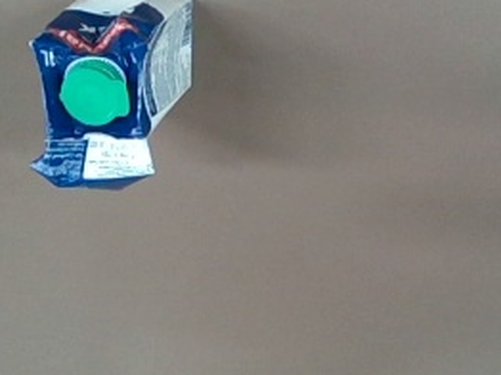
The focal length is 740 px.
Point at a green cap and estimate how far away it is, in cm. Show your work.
Pixel: (96, 87)
Opposite edges: (94, 58), (94, 125)
Span in pixels = 125 - 58 = 67 px
True span ≈ 3.4 cm
Distance from the camera = focal length · true span / span in pixels = 740 · 3.4 / 67 = 37.6 cm
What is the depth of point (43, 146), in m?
0.575
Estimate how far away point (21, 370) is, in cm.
64.1
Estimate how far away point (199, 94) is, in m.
0.565
